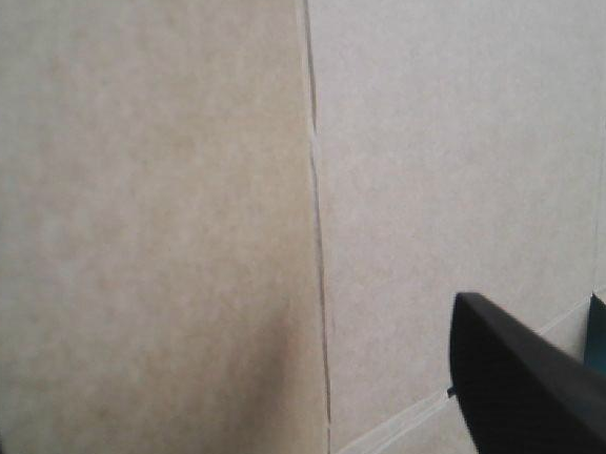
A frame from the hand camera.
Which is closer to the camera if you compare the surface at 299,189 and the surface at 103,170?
The surface at 103,170.
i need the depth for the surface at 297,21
127 millimeters.
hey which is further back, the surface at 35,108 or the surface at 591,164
The surface at 591,164.
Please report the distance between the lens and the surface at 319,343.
156 millimeters.
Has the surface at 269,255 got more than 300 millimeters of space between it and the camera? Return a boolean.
False
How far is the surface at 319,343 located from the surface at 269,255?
35 millimeters.
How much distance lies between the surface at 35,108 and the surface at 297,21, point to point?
64 millimeters.
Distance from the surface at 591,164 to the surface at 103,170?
218 millimeters.
